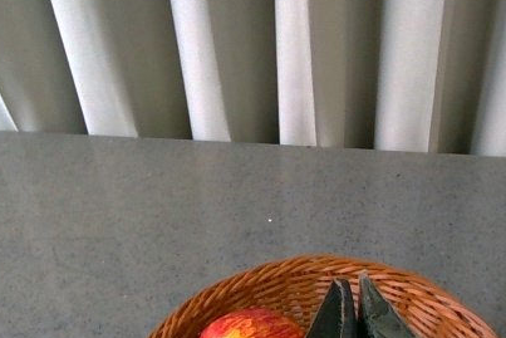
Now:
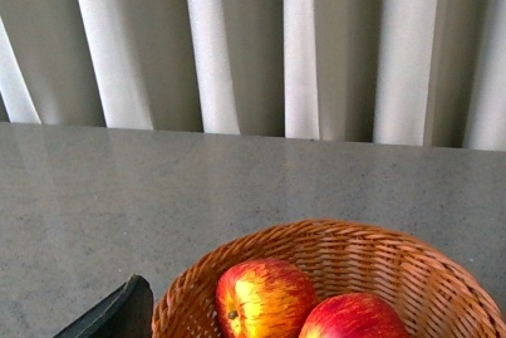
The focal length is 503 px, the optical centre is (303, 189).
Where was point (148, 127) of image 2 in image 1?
[132, 134]
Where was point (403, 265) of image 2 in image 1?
[410, 310]
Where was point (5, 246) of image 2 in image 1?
out of view
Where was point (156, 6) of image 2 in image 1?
[136, 5]
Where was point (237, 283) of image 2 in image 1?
out of view
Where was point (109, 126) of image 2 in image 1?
[91, 133]
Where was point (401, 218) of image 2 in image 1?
[406, 239]
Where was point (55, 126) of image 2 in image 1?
[33, 134]
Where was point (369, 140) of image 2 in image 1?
[370, 146]
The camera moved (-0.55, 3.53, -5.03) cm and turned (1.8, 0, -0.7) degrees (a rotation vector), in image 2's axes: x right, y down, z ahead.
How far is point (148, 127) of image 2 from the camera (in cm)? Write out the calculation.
Match in image 1: (132, 134)
Lens distortion: small
Without the rotation = (132, 134) rotated by (-1.8, 0, 0.7) degrees = (133, 148)
Parallax in y = 148 - 127 = 21 px
Pixels from centre = 148 - 189 = -41 px
Depth = (focal length × move down - pixels from centre × move ahead) / parallax = (503 × 3.53 - (-41) × (-5.03)) / 21 = (1775.59 - 206.23) / 21 = 1569.36 / 21 = 74.7 cm
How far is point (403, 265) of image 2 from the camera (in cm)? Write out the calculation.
Match in image 1: (410, 310)
Lens distortion: small
Without the rotation = (410, 310) rotated by (-1.8, 0, 0.7) degrees = (409, 328)
Parallax in y = 328 - 265 = 63 px
Pixels from centre = 328 - 189 = 139 px
Depth = (focal length × move down - pixels from centre × move ahead) / parallax = (503 × 3.53 - 139 × (-5.03)) / 63 = (1775.59 - (-699.17)) / 63 = 2474.76 / 63 = 39.3 cm
